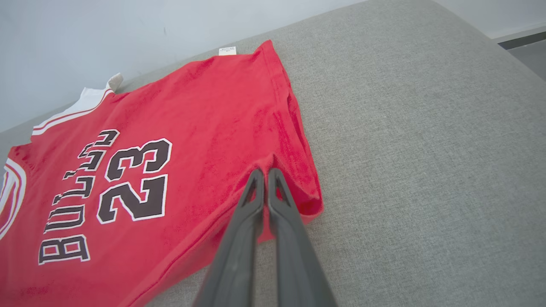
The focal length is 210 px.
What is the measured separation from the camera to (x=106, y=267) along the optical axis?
0.184 m

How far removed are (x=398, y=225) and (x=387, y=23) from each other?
11.00 inches

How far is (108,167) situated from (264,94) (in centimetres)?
19.5

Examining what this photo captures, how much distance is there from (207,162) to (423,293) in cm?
20.7

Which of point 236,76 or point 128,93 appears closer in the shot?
point 236,76

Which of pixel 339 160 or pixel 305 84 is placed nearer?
pixel 339 160

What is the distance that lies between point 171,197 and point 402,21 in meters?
0.365

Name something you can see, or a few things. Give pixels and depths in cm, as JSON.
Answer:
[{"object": "jersey", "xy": [227, 119], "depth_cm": 23.2}, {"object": "garment", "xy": [170, 128], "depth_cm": 24.6}]

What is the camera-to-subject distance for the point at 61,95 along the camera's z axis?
509 mm

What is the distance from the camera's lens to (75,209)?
0.217 metres

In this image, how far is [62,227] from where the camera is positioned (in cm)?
20.9

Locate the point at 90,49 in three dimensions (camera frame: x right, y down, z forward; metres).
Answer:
(-0.398, -0.262, 0.436)

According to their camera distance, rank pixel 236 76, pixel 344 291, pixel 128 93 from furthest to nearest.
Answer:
pixel 128 93 → pixel 236 76 → pixel 344 291

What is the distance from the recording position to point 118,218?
20.1cm

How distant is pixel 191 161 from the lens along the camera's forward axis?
216mm

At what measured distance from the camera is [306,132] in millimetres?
207

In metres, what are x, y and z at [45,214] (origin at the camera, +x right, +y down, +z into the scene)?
(-0.260, 0.052, 0.225)

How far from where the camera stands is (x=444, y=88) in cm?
20.8
